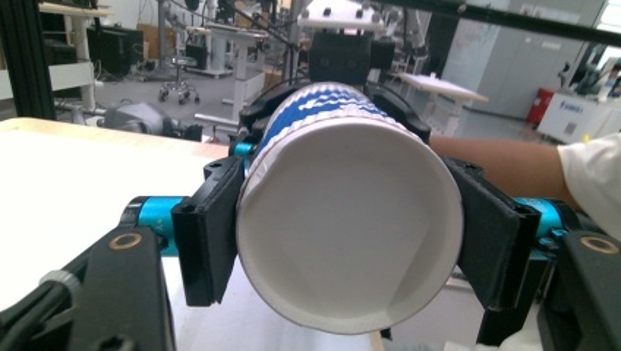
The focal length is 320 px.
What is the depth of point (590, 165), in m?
0.309
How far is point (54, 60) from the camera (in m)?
2.238
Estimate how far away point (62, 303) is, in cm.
6.2
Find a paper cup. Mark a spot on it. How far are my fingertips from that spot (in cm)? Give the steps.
Where the fingertips would meet: at (337, 196), depth ~ 11.4 cm
Paper cup: at (350, 221), depth ~ 8.7 cm
Forward = object depth - fingertip depth = 8.7 - 11.4 = -2.7 cm
Right of the fingertips ~ 0.1 cm
Down from the fingertips ~ 0.5 cm
Distance = sqrt(forward**2 + right**2 + down**2) = sqrt((-2.7)**2 + 0.1**2 + 0.5**2) = 2.7 cm
